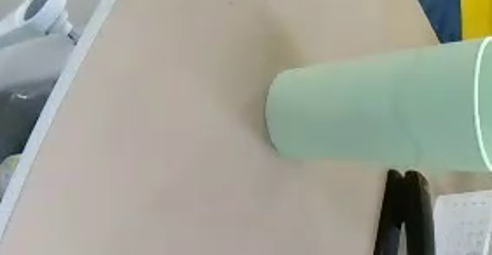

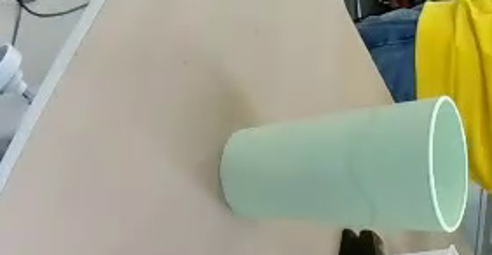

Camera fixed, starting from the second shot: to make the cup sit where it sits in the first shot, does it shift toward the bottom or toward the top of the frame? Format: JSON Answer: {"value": "toward the top"}
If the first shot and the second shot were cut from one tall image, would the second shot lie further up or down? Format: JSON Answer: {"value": "up"}
